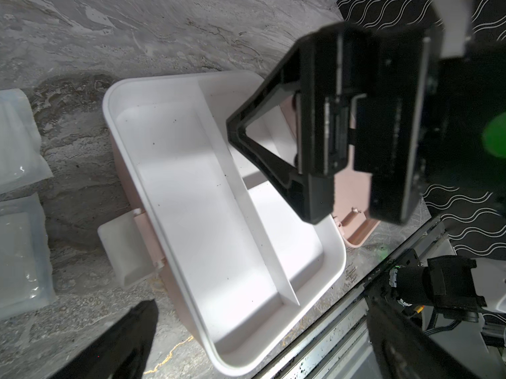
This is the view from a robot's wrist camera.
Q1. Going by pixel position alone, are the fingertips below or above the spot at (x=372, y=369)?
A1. Above

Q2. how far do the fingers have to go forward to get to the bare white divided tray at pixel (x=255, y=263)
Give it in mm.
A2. 97

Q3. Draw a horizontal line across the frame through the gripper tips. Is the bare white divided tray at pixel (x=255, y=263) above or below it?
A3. Above

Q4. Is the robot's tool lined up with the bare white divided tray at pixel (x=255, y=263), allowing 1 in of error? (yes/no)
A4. No

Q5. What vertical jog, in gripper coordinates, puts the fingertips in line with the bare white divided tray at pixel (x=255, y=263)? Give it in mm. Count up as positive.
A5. -67

